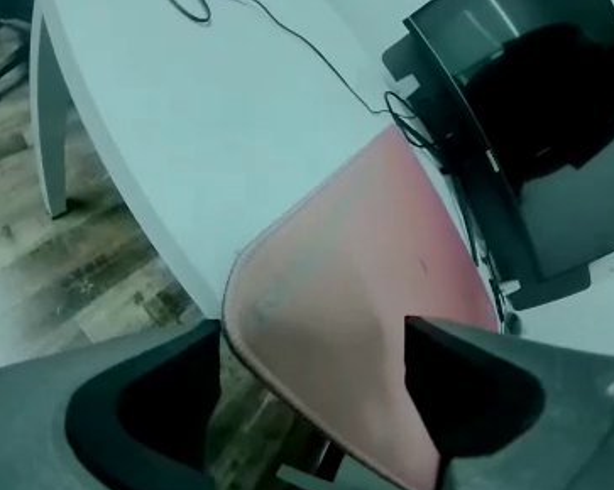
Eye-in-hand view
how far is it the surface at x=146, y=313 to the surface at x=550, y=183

That's roughly 105.7 cm.

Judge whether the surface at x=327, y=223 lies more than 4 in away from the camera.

yes

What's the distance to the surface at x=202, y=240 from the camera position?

9.8 cm from the camera.

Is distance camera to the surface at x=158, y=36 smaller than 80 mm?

no

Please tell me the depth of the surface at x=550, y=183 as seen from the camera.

Approximately 36.0 cm.

